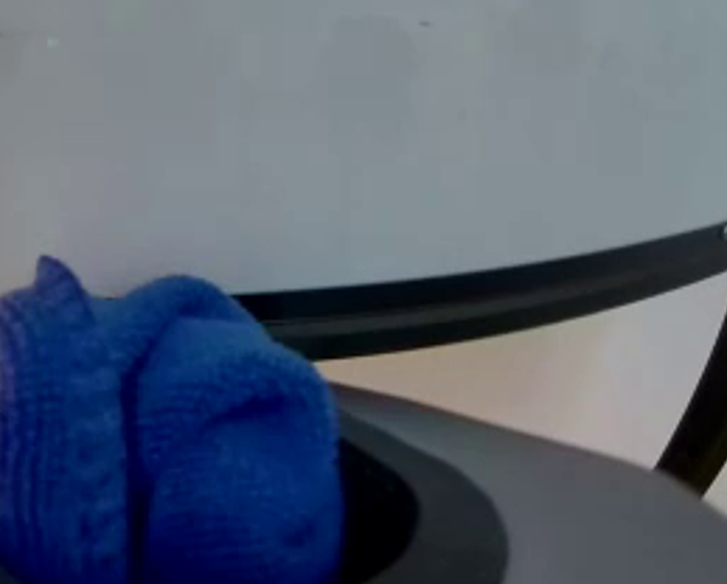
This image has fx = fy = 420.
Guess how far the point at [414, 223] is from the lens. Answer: Maybe 5.4 inches.
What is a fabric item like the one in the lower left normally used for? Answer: Wiping or drying things
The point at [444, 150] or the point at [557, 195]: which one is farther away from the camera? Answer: My answer is the point at [557, 195].
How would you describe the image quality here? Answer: Dim and rather blurry
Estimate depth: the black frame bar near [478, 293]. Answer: I'd say 6.1 inches.
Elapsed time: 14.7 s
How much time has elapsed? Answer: The elapsed time is 14.7 seconds.
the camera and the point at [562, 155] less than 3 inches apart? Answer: no
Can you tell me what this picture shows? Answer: A bunched-up blue cloth sits at the lower left beside a smooth grey surface with a dark opening, with a curved black bar and a pale grey area behind it.
